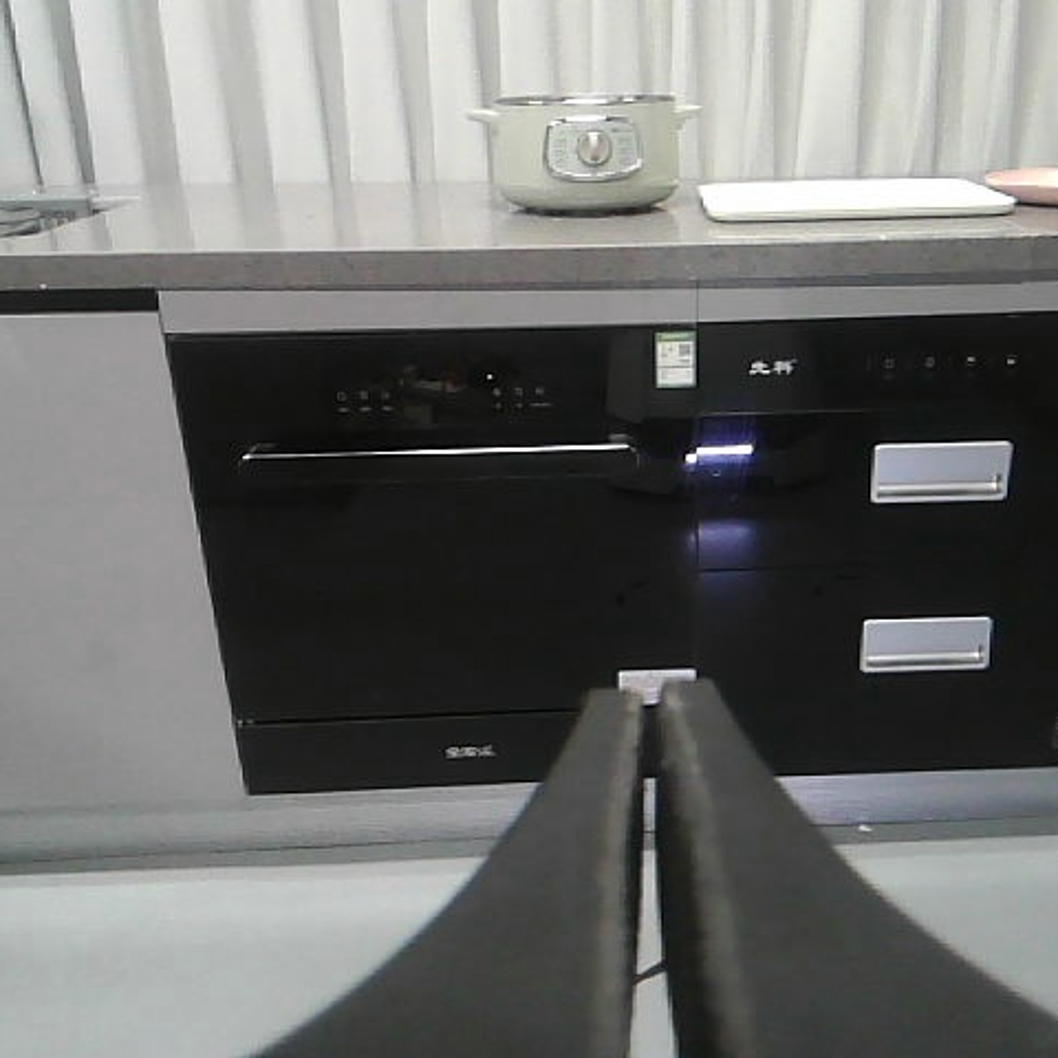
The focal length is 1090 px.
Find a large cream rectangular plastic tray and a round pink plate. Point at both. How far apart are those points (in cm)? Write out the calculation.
Large cream rectangular plastic tray: pixel (920, 197), depth ≈ 143.8 cm
Round pink plate: pixel (1028, 186), depth ≈ 138.7 cm
Difference in the image plane ≈ 12.3 cm
Depth difference = 143.8 − 138.7 = 5.1 cm
Total distance = √(difference in the image plane² + depth difference²) = √(12.3² + 5.1²) = 13.3 cm
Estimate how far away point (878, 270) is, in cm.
119.6
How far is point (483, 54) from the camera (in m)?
1.711
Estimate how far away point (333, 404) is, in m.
1.238
